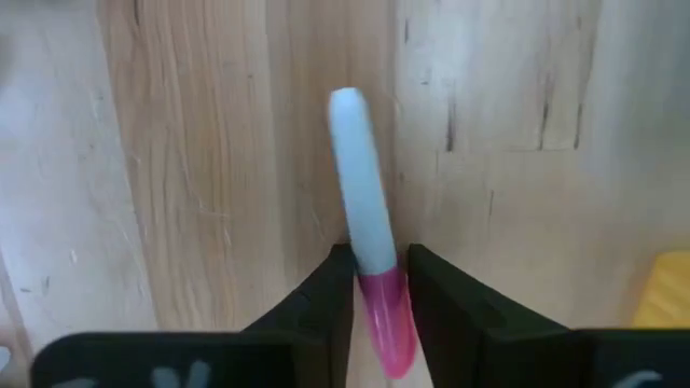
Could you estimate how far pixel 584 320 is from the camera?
10.0cm

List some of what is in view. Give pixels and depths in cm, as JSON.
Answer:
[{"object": "pink cap", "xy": [389, 323], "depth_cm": 9.2}]

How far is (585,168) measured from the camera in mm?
86

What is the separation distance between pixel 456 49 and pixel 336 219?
0.048 metres

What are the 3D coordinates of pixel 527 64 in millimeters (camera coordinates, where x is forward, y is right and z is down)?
(79, 41, -30)

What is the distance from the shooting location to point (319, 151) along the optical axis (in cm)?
8.1

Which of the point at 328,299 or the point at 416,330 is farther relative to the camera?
the point at 416,330

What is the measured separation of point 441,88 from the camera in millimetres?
80

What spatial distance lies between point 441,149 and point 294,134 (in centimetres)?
3.5

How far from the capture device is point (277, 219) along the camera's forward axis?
0.283 ft

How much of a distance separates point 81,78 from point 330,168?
2.36 inches

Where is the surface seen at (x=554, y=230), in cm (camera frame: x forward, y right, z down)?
(9.1, 5.5, 0.9)

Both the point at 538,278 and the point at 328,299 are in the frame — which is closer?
the point at 328,299

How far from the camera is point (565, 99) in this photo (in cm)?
8.1

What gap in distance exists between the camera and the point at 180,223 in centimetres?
8.9

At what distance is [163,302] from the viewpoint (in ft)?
0.305

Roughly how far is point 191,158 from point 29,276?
57mm
